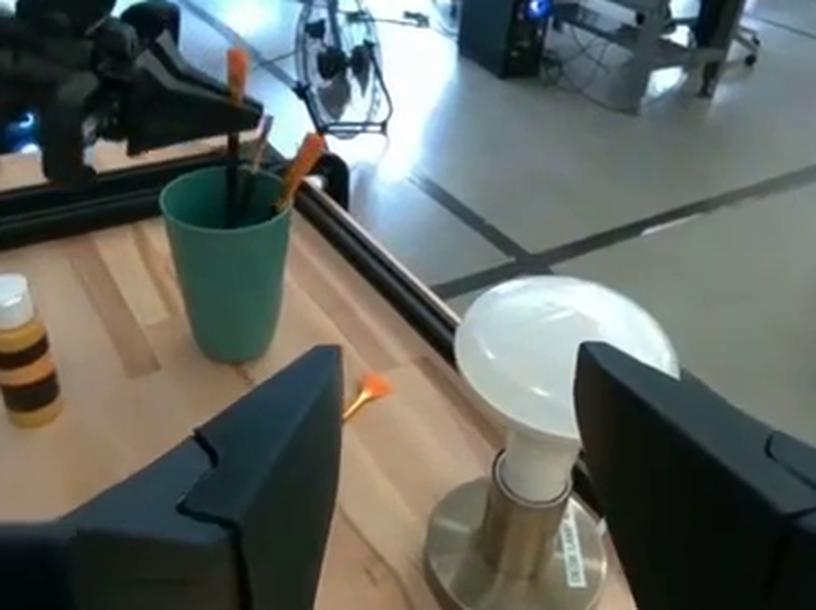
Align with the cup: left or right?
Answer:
Left
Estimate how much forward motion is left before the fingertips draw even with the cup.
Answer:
331 millimetres
